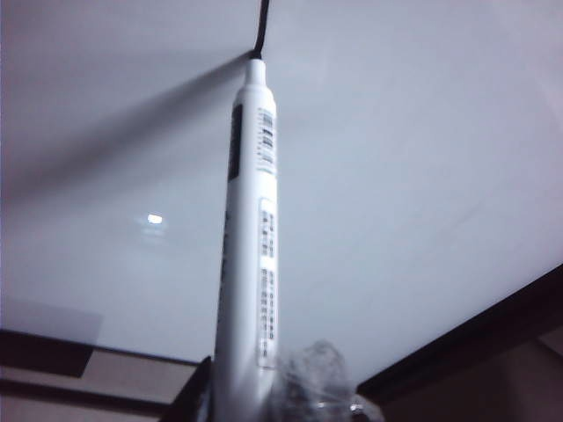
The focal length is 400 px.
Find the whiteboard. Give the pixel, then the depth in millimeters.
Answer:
(421, 157), 179 millimeters

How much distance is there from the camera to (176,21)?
13.9 cm

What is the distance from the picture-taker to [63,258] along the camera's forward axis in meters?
0.29

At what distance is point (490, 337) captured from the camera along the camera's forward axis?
0.993ft

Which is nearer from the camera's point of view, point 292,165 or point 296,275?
point 292,165

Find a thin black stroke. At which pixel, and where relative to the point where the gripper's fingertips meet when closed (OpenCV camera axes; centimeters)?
(262, 25), offset (0.1, -10.0, 4.1)

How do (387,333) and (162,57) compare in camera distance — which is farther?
(387,333)

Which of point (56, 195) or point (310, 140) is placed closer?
point (310, 140)

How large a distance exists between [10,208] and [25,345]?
273 millimetres

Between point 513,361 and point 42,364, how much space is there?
146.5 centimetres

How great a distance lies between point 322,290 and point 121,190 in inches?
6.02

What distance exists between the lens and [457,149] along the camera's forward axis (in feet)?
0.57

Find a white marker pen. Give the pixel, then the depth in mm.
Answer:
(251, 254), 95 mm

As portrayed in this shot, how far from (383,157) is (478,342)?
212 mm

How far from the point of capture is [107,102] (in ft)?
0.56

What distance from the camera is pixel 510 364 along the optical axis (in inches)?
54.41

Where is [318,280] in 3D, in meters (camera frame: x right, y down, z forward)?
(0.022, 0.049, 0.278)

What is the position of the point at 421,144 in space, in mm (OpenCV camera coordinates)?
(58, -28, 173)

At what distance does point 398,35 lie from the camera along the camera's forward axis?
0.445ft

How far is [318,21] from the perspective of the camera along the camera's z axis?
0.13 metres
